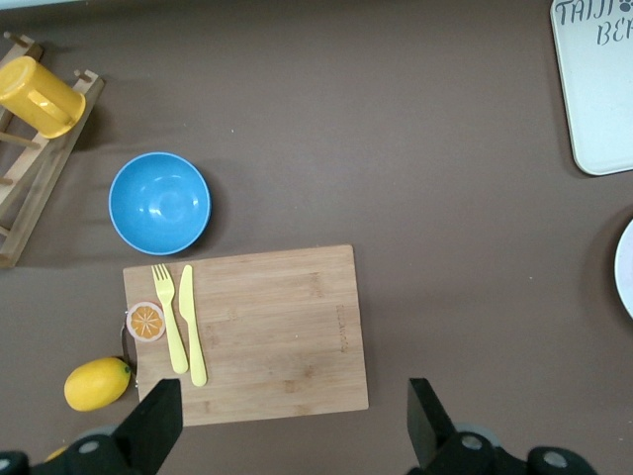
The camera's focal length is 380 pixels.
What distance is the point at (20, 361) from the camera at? Depth: 56.5 cm.
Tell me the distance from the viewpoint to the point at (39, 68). 44.8 cm.
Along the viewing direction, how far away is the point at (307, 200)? Estimated at 55.0 cm.
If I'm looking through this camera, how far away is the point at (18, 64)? That's 44.5 cm.
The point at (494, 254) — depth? Roughly 54.8 cm.
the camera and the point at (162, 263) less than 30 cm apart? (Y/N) N
